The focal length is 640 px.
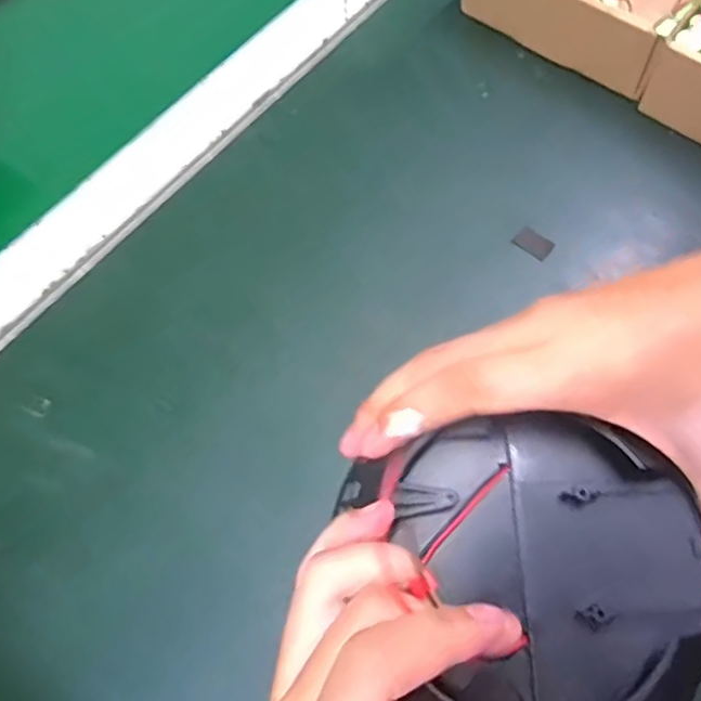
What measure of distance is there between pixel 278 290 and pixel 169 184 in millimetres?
98

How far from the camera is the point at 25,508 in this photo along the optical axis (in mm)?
316

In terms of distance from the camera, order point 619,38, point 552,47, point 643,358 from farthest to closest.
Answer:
point 552,47 > point 619,38 > point 643,358

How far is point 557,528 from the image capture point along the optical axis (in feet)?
0.73

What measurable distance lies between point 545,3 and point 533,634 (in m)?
0.31

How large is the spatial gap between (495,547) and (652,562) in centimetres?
5.2

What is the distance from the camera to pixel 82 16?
79.0cm

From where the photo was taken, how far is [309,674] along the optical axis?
18.0 centimetres

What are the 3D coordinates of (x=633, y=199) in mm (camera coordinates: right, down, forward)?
(158, -84, 334)

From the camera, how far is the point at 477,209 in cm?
34.0

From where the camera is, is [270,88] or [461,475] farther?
[270,88]

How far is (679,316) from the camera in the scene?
0.20 meters

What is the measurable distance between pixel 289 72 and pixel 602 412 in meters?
0.30

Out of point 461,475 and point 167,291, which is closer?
point 461,475

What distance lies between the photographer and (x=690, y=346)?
0.20 metres

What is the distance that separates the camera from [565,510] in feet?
0.73

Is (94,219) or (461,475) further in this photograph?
(94,219)

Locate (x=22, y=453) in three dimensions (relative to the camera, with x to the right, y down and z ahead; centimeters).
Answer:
(-15.7, 4.7, 33.0)

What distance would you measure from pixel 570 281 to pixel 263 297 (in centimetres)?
16.3

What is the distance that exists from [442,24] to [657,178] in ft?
0.55

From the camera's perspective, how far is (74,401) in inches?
13.29

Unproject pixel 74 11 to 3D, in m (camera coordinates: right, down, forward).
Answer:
(-0.345, -0.428, 0.777)

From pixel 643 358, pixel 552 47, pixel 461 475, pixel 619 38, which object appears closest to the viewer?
pixel 643 358
